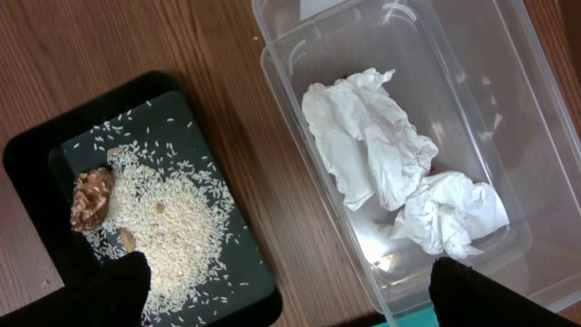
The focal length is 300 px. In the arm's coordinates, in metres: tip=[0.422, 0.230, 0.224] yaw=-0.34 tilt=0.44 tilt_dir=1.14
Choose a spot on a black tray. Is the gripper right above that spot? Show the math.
Black tray: at (43, 160)
Spot straight below the gripper: (281, 190)
Error right in the picture ≈ -0.255 m
Error up in the picture ≈ 0.031 m
Picture right, in the arm's axes = (cos(yaw), sin(yaw)) = (cos(-0.34), sin(-0.34)) = (0.943, -0.333)
Picture up, in the arm's axes = (-sin(yaw), cos(yaw)) = (0.333, 0.943)
Move = error right × picture right + error up × picture up = -0.255 × (0.943, -0.333) + 0.031 × (0.333, 0.943) = (-0.230, 0.114) m
Goal = tip + move = (0.422, 0.230) + (-0.230, 0.114) = (0.192, 0.344) m
Distance to move = √((-0.230)² + 0.114²) = 0.257 m
Lined up (within 0.02 m)? 0.257 ≥ 0.02, so no
